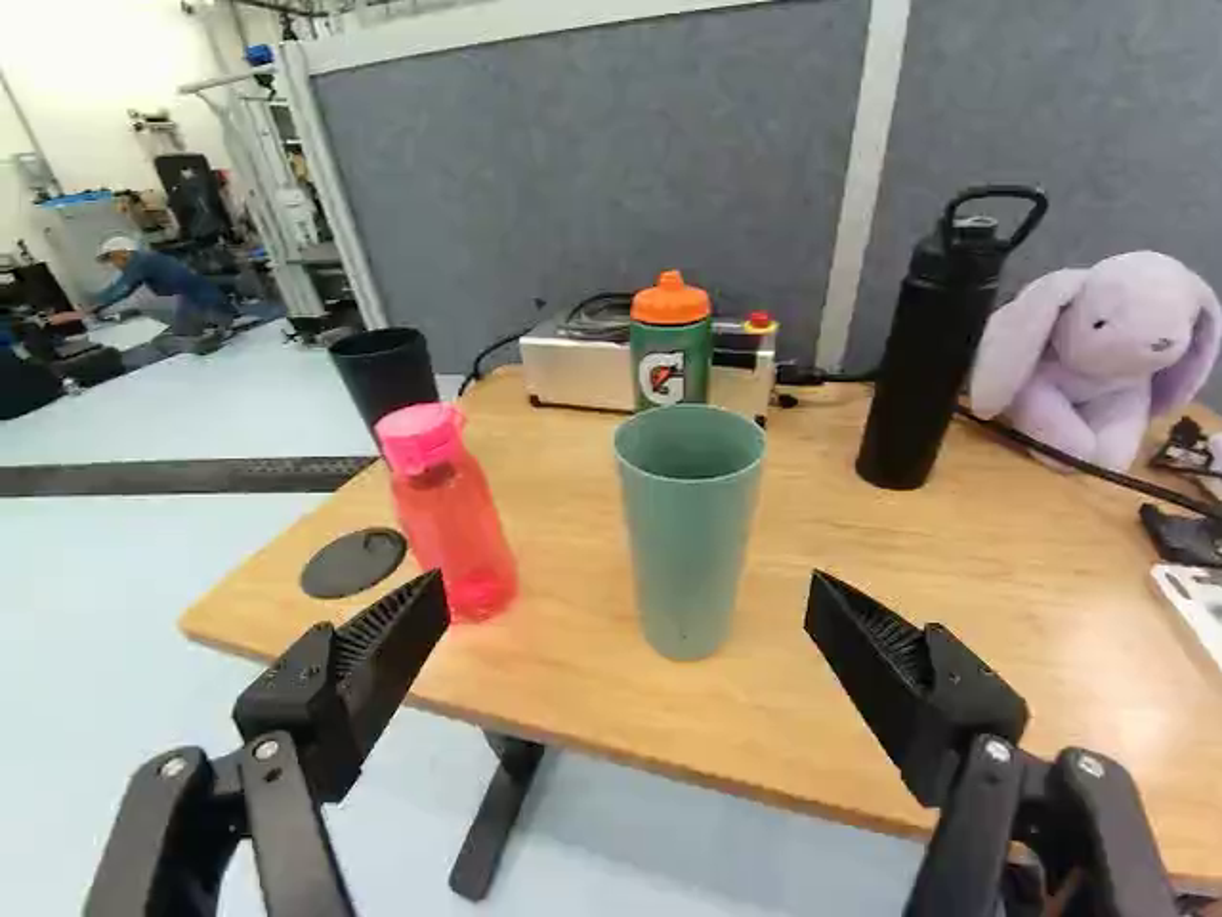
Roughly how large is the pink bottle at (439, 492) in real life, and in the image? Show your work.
True span ≈ 17.2 cm
Edge pixels: (410, 407), (484, 620)
Span in pixels = √((484 − 410)² + (620 − 407)²) = 225 px
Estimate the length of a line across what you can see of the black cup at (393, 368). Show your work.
True span ≈ 8.3 cm
Edge pixels: (347, 390), (427, 353)
Span in pixels = √((427 − 347)² + (390 − 353)²) = 88 px
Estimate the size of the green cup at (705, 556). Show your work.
True span ≈ 16.7 cm
Edge pixels: (684, 403), (717, 644)
Span in pixels = √((717 − 684)² + (644 − 403)²) = 243 px
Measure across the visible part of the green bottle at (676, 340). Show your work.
True span ≈ 7.0 cm
Edge pixels: (631, 340), (711, 340)
Span in pixels = 711 − 631 = 80 px
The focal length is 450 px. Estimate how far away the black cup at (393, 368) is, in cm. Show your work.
Depth = focal length × true span / span in pixels = 450 × 8.3 / 88 = 42.4 cm
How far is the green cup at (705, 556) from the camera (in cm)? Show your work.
Depth = focal length × true span / span in pixels = 450 × 16.7 / 243 = 30.9 cm
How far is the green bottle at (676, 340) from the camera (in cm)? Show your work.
Depth = focal length × true span / span in pixels = 450 × 7.0 / 80 = 39.4 cm
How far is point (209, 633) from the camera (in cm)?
36.0
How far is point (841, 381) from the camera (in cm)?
59.9
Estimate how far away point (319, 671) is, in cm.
11.5
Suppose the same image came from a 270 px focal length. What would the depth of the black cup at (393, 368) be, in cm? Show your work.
Depth = focal length × true span / span in pixels = 270 × 8.3 / 88 = 25.5 cm
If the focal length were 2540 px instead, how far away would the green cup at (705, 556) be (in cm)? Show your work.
Depth = focal length × true span / span in pixels = 2540 × 16.7 / 243 = 174.6 cm
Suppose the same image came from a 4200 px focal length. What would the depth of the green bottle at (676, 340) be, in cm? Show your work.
Depth = focal length × true span / span in pixels = 4200 × 7.0 / 80 = 367.5 cm
